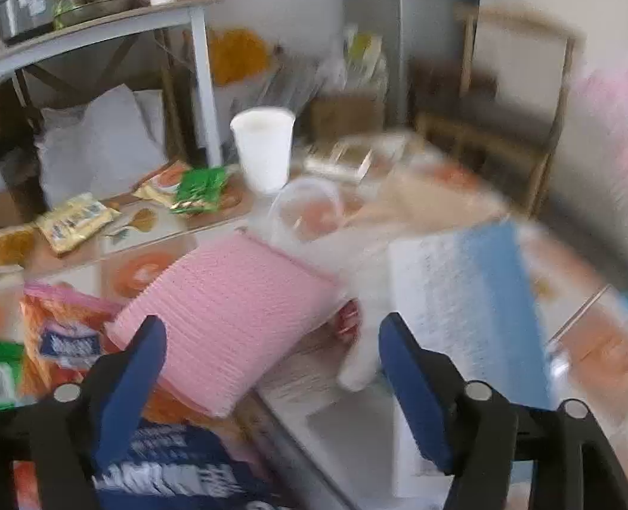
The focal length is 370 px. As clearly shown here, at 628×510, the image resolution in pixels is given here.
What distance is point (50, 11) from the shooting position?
57.6 centimetres

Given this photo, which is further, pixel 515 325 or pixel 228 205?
pixel 228 205

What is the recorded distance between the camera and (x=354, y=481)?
143mm

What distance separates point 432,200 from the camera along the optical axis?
41.2 centimetres

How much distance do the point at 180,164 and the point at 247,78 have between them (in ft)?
4.256

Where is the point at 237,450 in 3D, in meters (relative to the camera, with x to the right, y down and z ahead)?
(-0.036, 0.099, 0.162)

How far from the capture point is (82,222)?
1.151 feet

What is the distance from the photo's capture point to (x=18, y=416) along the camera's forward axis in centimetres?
5.8

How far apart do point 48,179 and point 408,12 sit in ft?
5.504

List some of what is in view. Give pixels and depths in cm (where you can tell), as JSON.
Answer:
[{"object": "blue-and-white carton", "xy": [468, 320], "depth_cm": 15.0}, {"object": "orange snack bag", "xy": [63, 332], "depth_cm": 16.6}, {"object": "white paper cup", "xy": [263, 147], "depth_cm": 38.7}, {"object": "clear lid", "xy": [307, 206]}, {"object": "patterned table", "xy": [618, 350]}]

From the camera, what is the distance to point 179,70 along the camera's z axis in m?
1.248

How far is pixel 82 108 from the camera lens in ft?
3.744

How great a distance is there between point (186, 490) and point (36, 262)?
33.8cm

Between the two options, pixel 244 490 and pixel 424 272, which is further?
pixel 424 272

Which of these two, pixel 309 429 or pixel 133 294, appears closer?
pixel 309 429

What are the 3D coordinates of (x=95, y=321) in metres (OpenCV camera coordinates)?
(-0.129, 0.042, 0.189)

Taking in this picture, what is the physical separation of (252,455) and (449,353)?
10.7cm

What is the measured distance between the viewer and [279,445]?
159 mm
